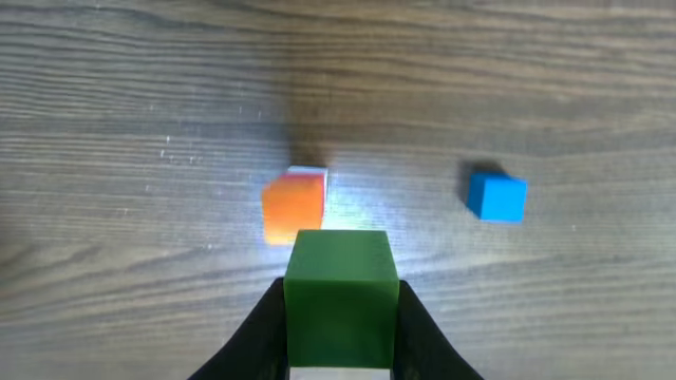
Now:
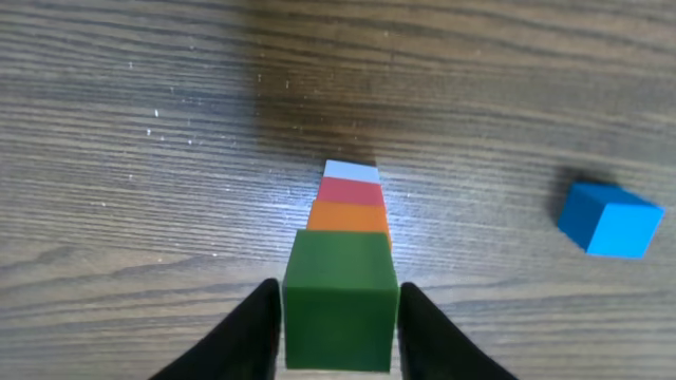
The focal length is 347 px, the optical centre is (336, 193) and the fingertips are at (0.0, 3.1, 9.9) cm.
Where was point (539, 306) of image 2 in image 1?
[467, 275]
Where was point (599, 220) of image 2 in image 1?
[484, 193]
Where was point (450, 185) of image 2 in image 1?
[383, 179]
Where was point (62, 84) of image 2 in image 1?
[103, 122]
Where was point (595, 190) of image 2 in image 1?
[484, 175]
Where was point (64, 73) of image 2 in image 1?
[105, 114]
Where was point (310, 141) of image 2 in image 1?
[277, 153]
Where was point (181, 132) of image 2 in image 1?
[185, 152]
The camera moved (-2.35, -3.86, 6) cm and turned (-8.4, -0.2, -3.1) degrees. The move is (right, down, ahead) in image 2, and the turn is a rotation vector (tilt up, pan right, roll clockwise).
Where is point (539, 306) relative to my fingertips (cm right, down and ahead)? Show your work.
In image 1: (467, 275)
Lens distortion: small
With the camera's turn undone = (467, 275) rotated by (8.4, 0.2, 3.1) degrees = (462, 230)
Shift in x = 462 - 539 = -77 px
Pixels from centre = 462 - 336 = 126 px
Depth = (focal length * move right - pixels from centre * move ahead) / shift = (347 * (-2.35) - 126 * 6) / (-77) = (-815.45 - 756) / (-77) = -1571.45 / (-77) = 20.4 cm
Right of the camera = (x - centre x) * depth / focal length = (539 - 336) * 20.4 / 347 = 11.9 cm
Down from the camera = (y - centre y) * depth / focal length = (306 - 193) * 20.4 / 347 = 6.6 cm
From the fingertips = (right, down, depth) - fingertips = (11.9, 6.6, 20.4) - (0.0, 3.1, 9.9) = (11.9, 3.5, 10.5) cm
If I closed now, would that point be between the fingertips? no
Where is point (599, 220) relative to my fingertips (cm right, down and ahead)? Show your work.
In image 1: (484, 193)
Lens distortion: small
With the camera's turn undone = (484, 193) rotated by (8.4, 0.2, 3.1) degrees = (488, 150)
Shift in x = 488 - 599 = -111 px
Pixels from centre = 488 - 336 = 152 px
Depth = (focal length * move right - pixels from centre * move ahead) / shift = (347 * (-2.35) - 152 * 6) / (-111) = (-815.45 - 912) / (-111) = -1727.45 / (-111) = 15.6 cm
Right of the camera: about 12.0 cm
Down from the camera: about 1.2 cm
From the fingertips = (right, down, depth) - fingertips = (12.0, 1.2, 15.6) - (0.0, 3.1, 9.9) = (12.0, -1.9, 5.7) cm
If I closed now, would that point be between the fingertips? no
